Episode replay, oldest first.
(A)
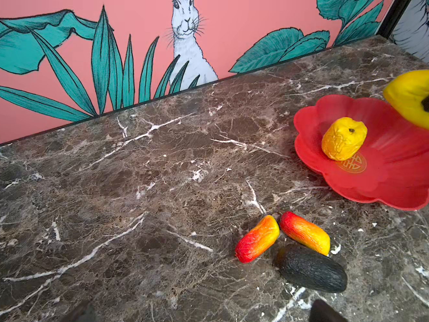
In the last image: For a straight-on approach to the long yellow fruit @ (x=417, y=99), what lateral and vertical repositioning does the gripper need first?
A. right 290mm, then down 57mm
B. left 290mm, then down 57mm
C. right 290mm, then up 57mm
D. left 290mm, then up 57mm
C

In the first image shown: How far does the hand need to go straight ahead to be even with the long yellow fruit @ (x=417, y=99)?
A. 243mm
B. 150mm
A

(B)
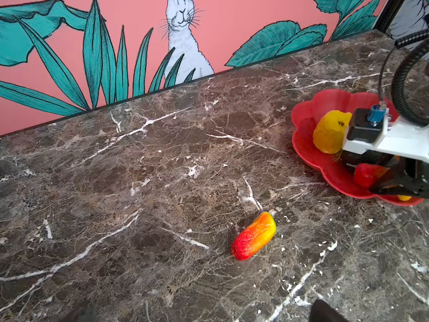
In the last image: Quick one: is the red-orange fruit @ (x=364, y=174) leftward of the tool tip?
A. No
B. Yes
A

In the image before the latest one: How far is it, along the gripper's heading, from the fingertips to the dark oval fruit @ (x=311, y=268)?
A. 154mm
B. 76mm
A

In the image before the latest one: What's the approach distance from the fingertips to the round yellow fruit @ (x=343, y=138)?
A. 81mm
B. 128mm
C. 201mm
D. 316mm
D

